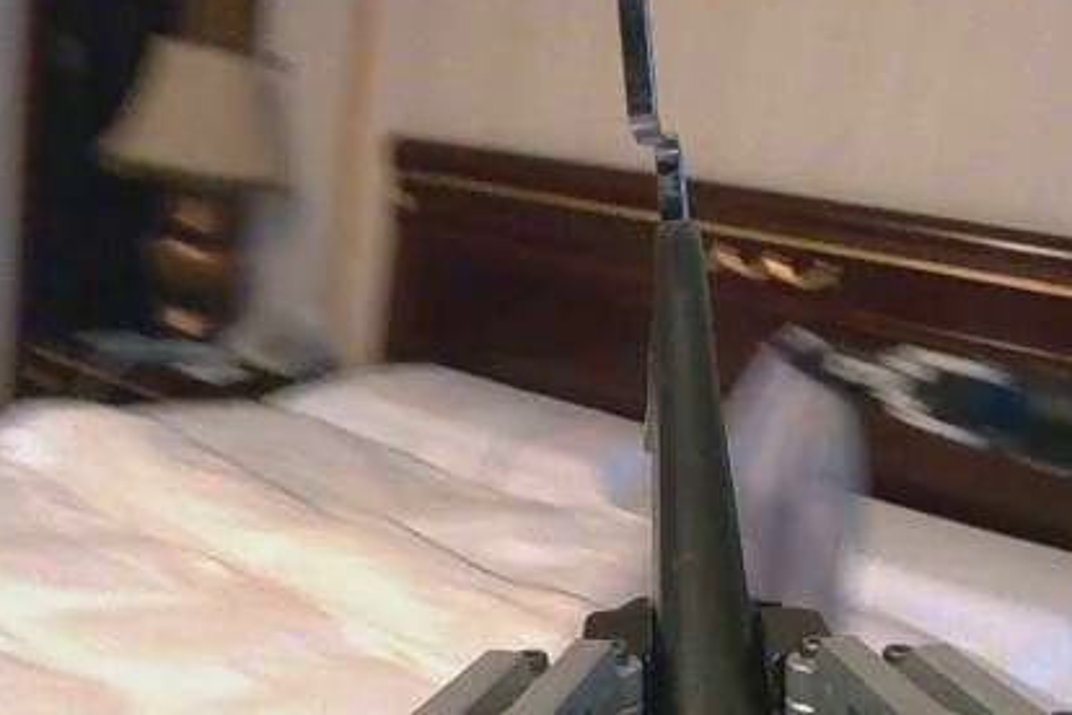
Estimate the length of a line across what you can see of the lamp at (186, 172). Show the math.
True size ≈ 58.8 cm
Endpoints: (149, 268), (235, 51)
Apparent size = √((235 − 149)² + (268 − 51)²) = 233 px
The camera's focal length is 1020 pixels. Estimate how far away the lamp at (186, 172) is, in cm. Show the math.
Distance = focal length × true size / apparent size = 1020 × 58.8 / 233 = 257.4 cm
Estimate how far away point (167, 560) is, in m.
1.303
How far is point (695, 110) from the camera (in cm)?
212.9
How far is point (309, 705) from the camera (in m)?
1.006
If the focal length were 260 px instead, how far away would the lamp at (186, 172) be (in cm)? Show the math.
Distance = focal length × true size / apparent size = 260 × 58.8 / 233 = 65.6 cm
